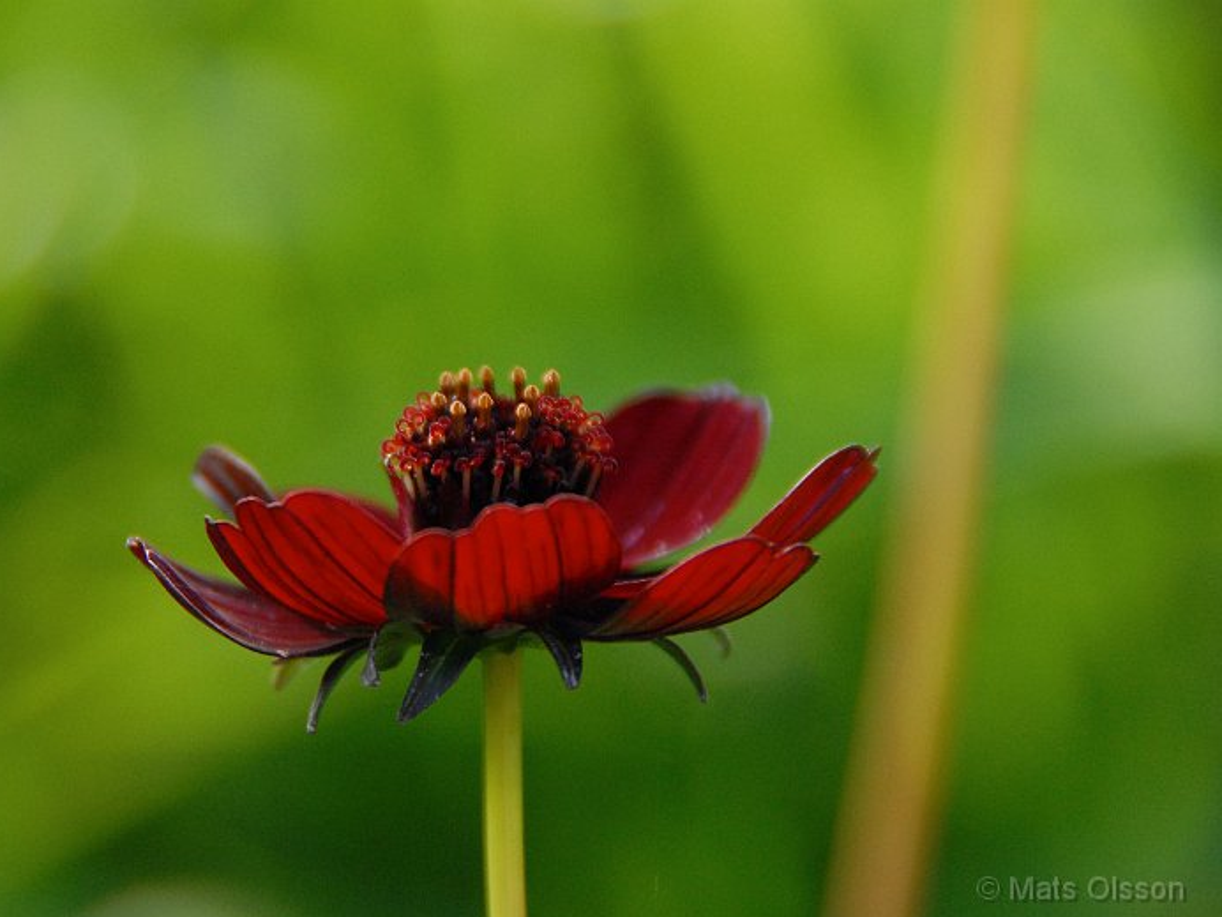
Give an estimate of the distance between the dark red petal at (x=505, y=566) and the flower disc florets at (x=493, y=447). Use meters.
0.022
Which of the flower disc florets or the dark red petal at (x=505, y=566) is the shorter distance from the camera?
dark red petal
Give me the range from the camera to the red flower. Use meters.
0.119
How long do you think the red flower is, in meters?
0.039
